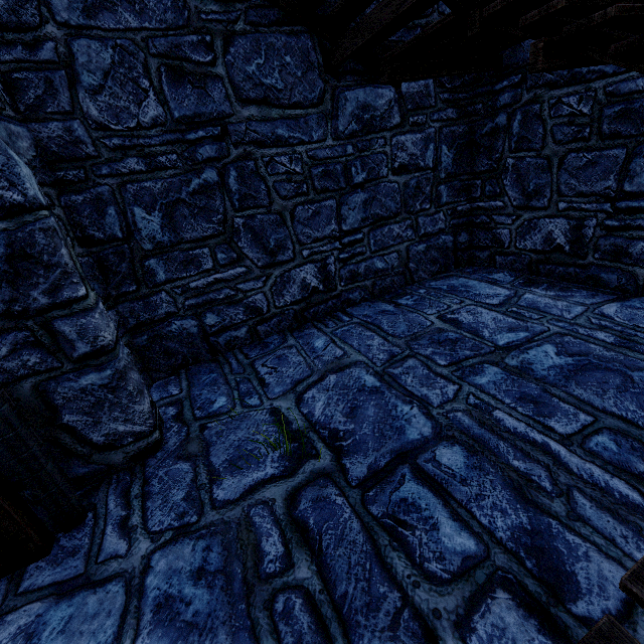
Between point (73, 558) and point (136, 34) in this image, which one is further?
point (136, 34)

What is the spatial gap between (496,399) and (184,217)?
400cm

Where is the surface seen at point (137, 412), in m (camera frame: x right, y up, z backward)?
(-1.68, -0.82, -2.92)

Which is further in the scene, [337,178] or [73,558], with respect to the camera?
[337,178]

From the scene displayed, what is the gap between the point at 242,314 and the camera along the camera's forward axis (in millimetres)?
4691

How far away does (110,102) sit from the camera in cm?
337

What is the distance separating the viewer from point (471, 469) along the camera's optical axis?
236 cm

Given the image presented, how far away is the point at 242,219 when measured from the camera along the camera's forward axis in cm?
429

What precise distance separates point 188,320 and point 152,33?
3.16 meters

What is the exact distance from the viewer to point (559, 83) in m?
4.09

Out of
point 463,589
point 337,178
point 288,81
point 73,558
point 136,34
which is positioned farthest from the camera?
point 337,178

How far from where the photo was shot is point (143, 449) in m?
3.02

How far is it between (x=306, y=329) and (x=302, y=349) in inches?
24.1

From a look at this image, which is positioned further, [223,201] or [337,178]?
[337,178]

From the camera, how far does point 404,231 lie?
545cm

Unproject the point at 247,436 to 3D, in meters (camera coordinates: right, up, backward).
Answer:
(-0.72, -1.10, -3.10)

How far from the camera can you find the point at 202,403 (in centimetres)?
374

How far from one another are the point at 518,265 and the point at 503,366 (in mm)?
2908

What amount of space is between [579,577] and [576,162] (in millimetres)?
4702

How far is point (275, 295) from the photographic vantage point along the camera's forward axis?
482 centimetres

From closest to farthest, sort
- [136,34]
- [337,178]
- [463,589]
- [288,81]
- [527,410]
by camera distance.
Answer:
1. [463,589]
2. [527,410]
3. [136,34]
4. [288,81]
5. [337,178]

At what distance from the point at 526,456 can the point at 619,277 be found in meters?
3.40

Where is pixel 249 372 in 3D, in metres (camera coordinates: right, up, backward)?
(-0.94, -0.66, -4.15)
